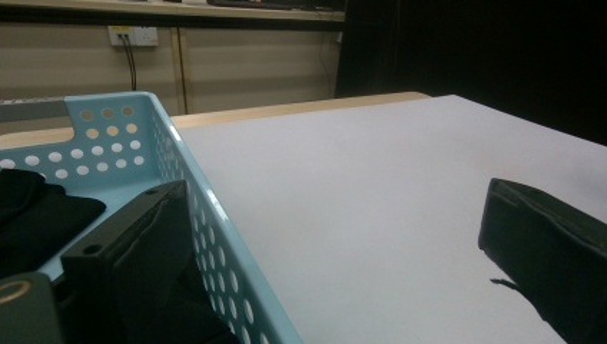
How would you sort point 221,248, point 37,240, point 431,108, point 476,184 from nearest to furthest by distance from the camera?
1. point 221,248
2. point 37,240
3. point 476,184
4. point 431,108

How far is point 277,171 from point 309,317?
0.582ft

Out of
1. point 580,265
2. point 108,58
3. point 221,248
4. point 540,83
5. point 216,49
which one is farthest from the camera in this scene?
point 216,49

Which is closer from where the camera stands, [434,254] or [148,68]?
[434,254]

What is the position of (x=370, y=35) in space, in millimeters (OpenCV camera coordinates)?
(306, -632, 1429)

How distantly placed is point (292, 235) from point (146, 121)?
16.4 cm

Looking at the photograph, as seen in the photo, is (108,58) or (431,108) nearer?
(431,108)

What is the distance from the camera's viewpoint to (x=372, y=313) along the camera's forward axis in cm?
20.3

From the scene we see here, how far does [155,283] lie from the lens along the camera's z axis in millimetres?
70

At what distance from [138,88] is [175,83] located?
15.7 cm

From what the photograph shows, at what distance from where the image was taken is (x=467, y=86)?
3.565ft

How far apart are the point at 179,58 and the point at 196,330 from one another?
1.439m

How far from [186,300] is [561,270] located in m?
0.175

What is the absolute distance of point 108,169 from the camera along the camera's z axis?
0.906 ft

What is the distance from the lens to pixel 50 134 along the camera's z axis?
41.6cm

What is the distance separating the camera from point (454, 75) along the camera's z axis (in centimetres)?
113.6

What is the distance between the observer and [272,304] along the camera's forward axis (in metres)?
0.091

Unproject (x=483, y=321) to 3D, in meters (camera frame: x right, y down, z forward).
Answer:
(0.119, 0.099, 0.204)

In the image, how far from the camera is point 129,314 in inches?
2.37

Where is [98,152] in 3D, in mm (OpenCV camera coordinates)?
(-178, -17, 266)

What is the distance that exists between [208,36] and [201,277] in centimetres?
143.9

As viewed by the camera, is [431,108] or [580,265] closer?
[580,265]

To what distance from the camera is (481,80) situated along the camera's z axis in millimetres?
1031
